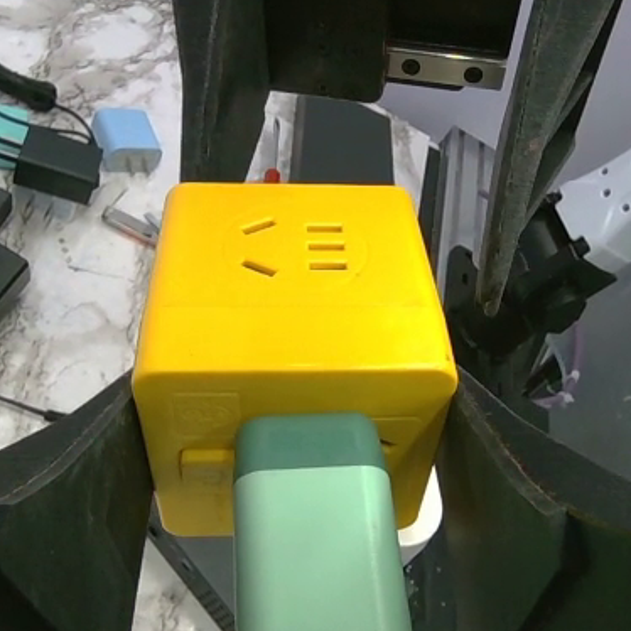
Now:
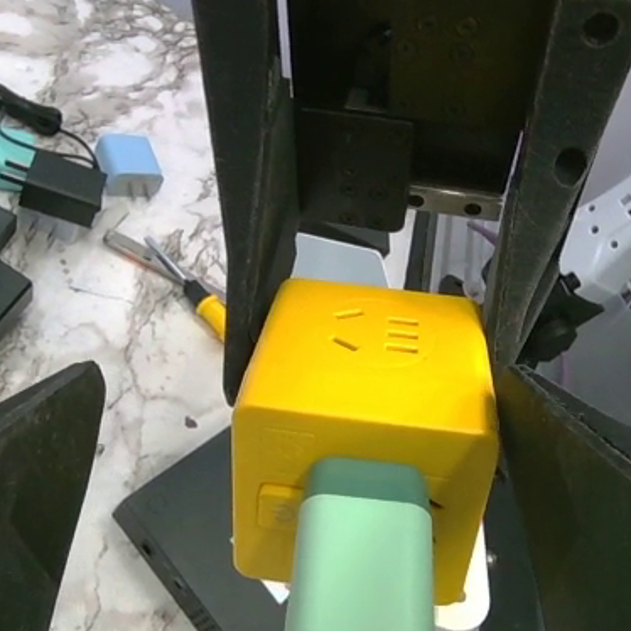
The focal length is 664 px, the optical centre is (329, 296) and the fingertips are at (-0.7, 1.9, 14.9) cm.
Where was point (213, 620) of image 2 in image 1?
[221, 600]
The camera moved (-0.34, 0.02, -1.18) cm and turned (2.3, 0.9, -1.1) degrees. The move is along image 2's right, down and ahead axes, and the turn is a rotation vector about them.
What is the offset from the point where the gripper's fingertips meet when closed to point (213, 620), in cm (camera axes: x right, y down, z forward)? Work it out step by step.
Match in image 1: (221, 600)
Lens distortion: small, but the parallax is too slight for a reliable depth
Depth ≈ 34.9 cm
Right of the camera ≈ -6.2 cm
Down from the camera ≈ 17.2 cm
Offset = (right, down, depth) − fingertips = (-6.2, 17.2, 34.9) − (-0.7, 1.9, 14.9) = (-5.5, 15.3, 20.0) cm
If I closed now, would that point be between the fingertips? no
